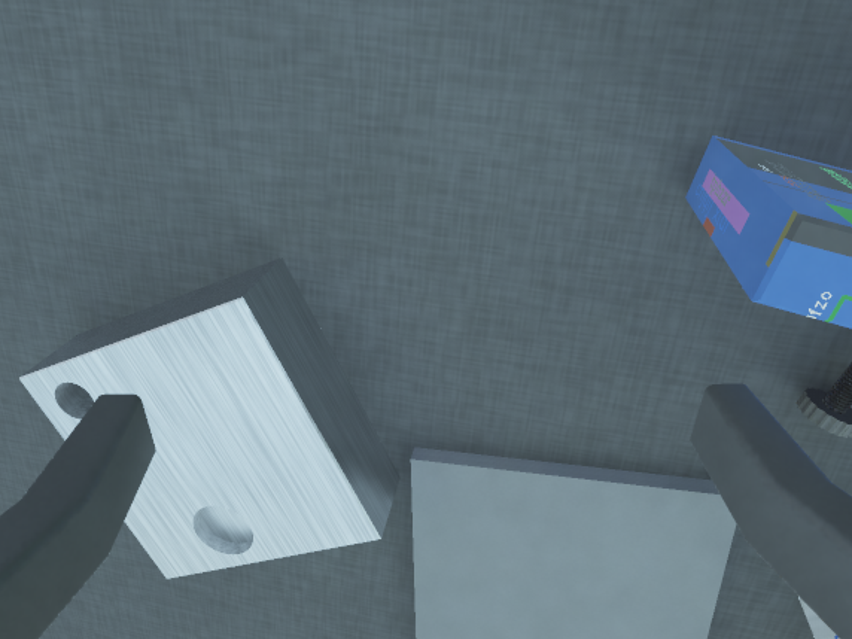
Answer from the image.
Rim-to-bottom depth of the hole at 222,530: 0.005 m
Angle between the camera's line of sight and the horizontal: 60°
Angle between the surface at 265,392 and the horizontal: 0°
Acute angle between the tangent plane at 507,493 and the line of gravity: 90°
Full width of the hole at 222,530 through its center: 0.020 m
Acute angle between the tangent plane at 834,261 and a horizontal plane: 0°
